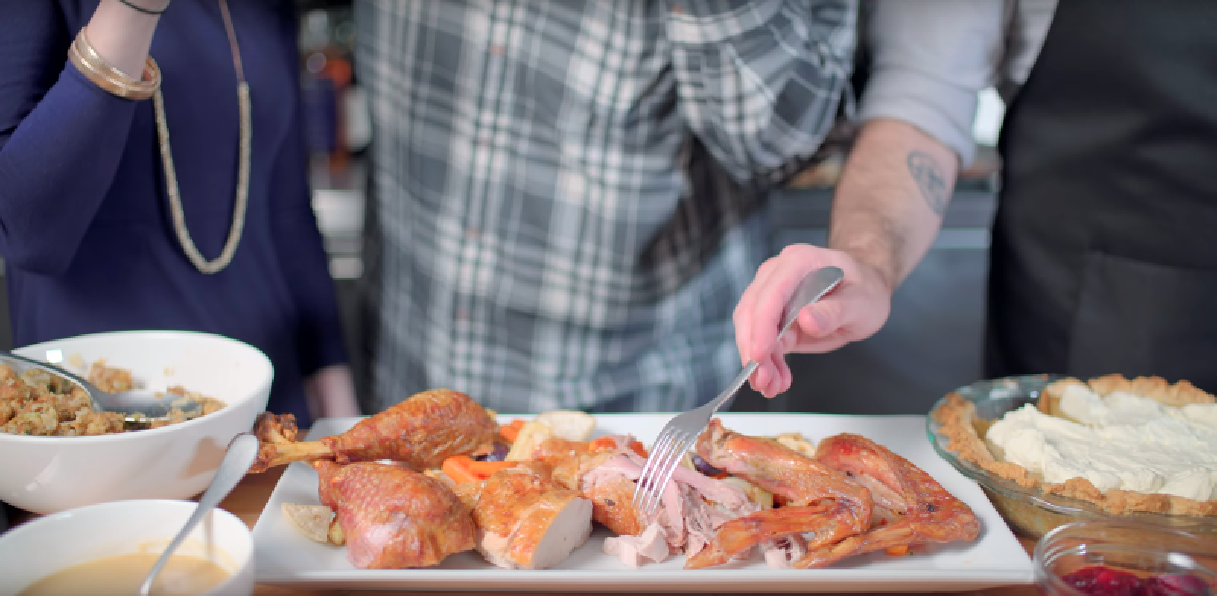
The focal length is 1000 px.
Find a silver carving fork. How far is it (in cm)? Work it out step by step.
Pixel: (703, 414)
Edge pixels: (633, 502), (831, 268)
Size in the image = √((831 − 633)² + (502 − 268)²) = 307 px
Real size ≈ 20.0 cm
Depth = focal length × real size / size in the image = 1000 × 20.0 / 307 = 65.1 cm
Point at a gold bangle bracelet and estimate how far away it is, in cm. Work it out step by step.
Pixel: (113, 73)
Edge pixels: (69, 52), (154, 91)
Size in the image = √((154 − 69)² + (91 − 52)²) = 94 px
Real size ≈ 6.3 cm
Depth = focal length × real size / size in the image = 1000 × 6.3 / 94 = 67.0 cm
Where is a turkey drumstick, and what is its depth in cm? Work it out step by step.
Pixel: (387, 435)
Edge pixels: (262, 447), (493, 423)
Size in the image = √((493 − 262)² + (447 − 423)²) = 232 px
Real size ≈ 16.0 cm
Depth = focal length × real size / size in the image = 1000 × 16.0 / 232 = 69.0 cm
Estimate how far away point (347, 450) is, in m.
0.673
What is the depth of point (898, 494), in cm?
63.9
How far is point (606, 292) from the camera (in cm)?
96.2
